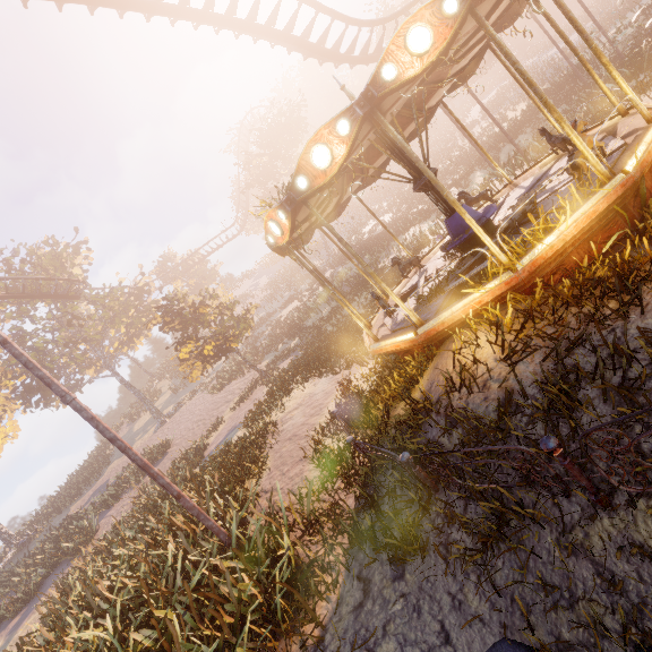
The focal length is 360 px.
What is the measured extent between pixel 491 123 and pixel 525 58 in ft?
126

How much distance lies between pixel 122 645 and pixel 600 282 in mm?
9566

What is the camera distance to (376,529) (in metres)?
5.46

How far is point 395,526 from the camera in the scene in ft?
16.1

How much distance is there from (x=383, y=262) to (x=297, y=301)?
15096mm

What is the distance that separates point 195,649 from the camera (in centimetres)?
492

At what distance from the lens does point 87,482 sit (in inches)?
1295

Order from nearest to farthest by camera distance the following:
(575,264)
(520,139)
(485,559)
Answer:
(485,559), (575,264), (520,139)

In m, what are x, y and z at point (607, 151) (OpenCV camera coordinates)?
(5.53, -3.44, 7.27)

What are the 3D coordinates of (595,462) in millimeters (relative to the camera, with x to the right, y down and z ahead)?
(2623, 1328, 3515)

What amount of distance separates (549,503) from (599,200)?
4500 millimetres

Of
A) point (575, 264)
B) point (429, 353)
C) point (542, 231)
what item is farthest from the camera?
point (429, 353)

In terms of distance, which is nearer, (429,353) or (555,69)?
(429,353)

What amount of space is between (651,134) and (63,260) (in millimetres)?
40596

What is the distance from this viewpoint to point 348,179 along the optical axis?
418 inches

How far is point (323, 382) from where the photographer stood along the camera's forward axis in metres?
13.1

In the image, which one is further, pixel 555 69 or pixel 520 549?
pixel 555 69

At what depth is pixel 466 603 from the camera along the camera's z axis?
4.02m

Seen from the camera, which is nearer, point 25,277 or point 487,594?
point 487,594

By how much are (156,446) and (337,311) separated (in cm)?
1578

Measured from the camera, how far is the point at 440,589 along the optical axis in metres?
4.27

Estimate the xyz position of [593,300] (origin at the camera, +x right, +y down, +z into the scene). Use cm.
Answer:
(384, -36, 524)

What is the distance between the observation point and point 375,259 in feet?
83.9
